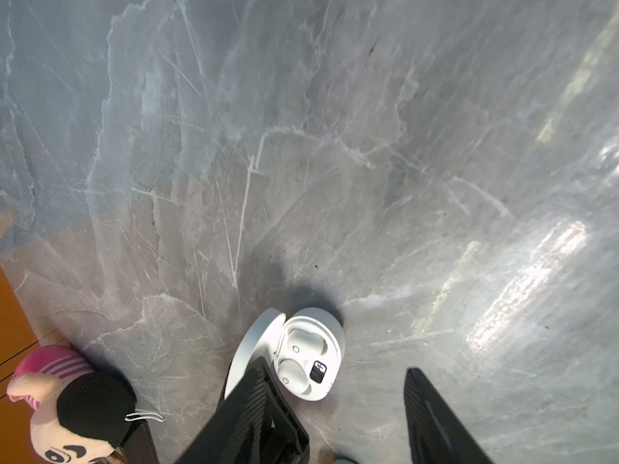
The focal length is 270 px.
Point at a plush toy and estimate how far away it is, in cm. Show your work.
Position in the image: (83, 402)
Edge pixels: (14, 375), (120, 443)
Size in the image = √((120 - 14)² + (443 - 375)²) = 126 px
Physical size ≈ 15.5 cm
Distance = focal length × physical size / size in the image = 270 × 15.5 / 126 = 33.2 cm
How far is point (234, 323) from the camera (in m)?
0.225
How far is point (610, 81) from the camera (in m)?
0.087
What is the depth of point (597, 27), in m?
0.083
